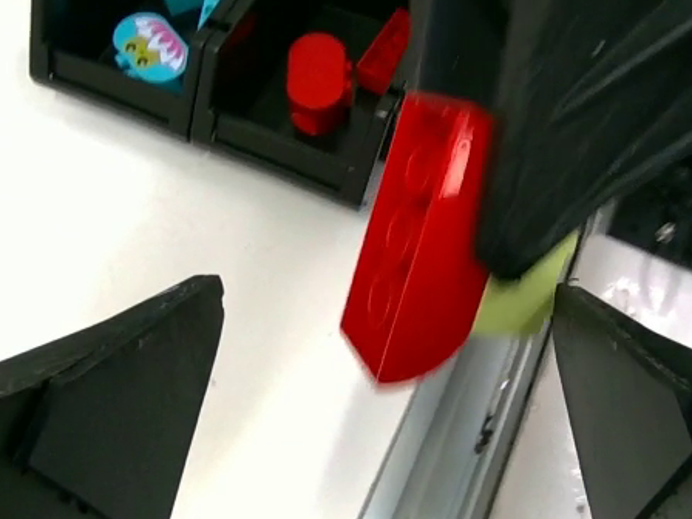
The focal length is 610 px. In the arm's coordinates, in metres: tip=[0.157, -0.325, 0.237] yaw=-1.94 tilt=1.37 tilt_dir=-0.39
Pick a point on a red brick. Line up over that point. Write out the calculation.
Red brick: at (417, 238)
Where the gripper would land: (383, 295)
Error right in the image ~ 0.006 m
Error up in the image ~ 0.003 m
Image right, in the arm's axes = (cos(yaw), sin(yaw)) = (cos(-1.94), sin(-1.94)) = (-0.361, -0.933)
Image up, in the arm's axes = (-sin(yaw), cos(yaw)) = (0.933, -0.361)
Move = error right * image right + error up * image up = 0.006 * (-0.361, -0.933) + 0.003 * (0.933, -0.361) = (0.001, -0.007) m
New position = tip + move = (0.157, -0.325) + (0.001, -0.007) = (0.158, -0.332) m
Distance to move = sqrt(0.001**2 + (-0.007)**2) = 0.007 m
Lined up before the move (within 0.02 m)? 0.007 < 0.02, so yes
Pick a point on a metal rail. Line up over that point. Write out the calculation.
Metal rail: at (453, 471)
Where the gripper would land: (383, 295)
Error right in the image ~ 0.054 m
Error up in the image ~ -0.017 m
Image right, in the arm's axes = (cos(yaw), sin(yaw)) = (cos(-1.94), sin(-1.94)) = (-0.361, -0.933)
Image up, in the arm's axes = (-sin(yaw), cos(yaw)) = (0.933, -0.361)
Move = error right * image right + error up * image up = 0.054 * (-0.361, -0.933) + (-0.017) * (0.933, -0.361) = (-0.035, -0.044) m
New position = tip + move = (0.157, -0.325) + (-0.035, -0.044) = (0.122, -0.369) m
Distance to move = sqrt((-0.035)**2 + (-0.044)**2) = 0.056 m
Lined up before the move (within 0.02 m)? 0.056 >= 0.02, so no
